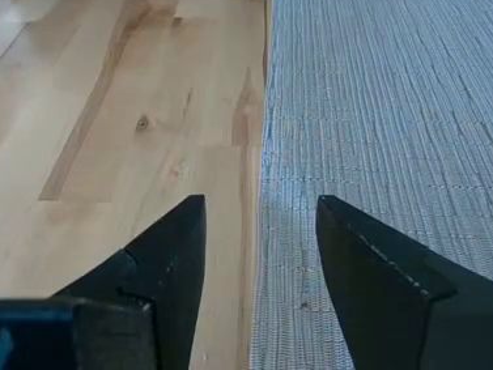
Find the left/right offset of the grey placemat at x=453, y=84 relative to the tips of the gripper. Tell me briefly.
Maybe 0.151 m right.
How far in front of the end effector tip, along its axis, is the grey placemat? Tell me briefly.
Around 0.197 m to go.
